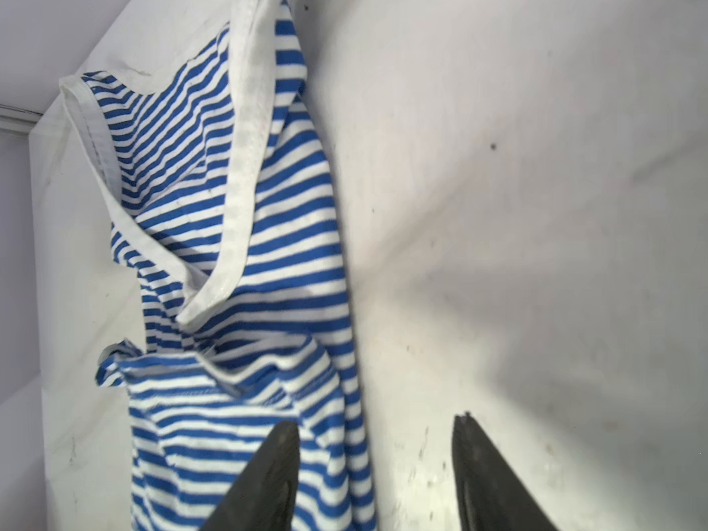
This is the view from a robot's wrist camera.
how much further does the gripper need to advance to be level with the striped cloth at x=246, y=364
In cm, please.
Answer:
4.8
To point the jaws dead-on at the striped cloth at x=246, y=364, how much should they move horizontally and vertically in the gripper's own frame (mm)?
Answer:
left by 56 / down by 21
